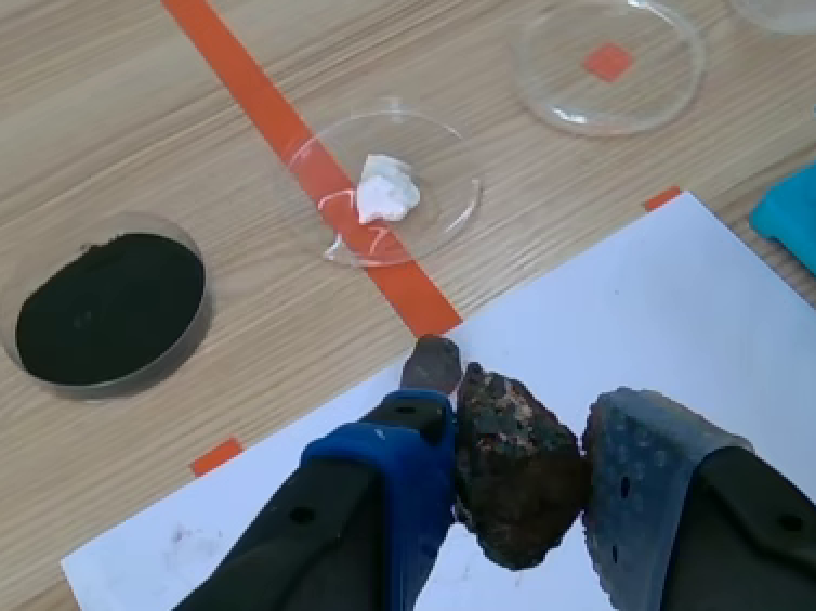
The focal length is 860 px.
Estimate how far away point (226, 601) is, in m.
0.086
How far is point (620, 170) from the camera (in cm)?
37.9
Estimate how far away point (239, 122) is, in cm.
41.0
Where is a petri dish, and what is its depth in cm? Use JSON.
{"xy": [607, 63], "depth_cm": 40.9}
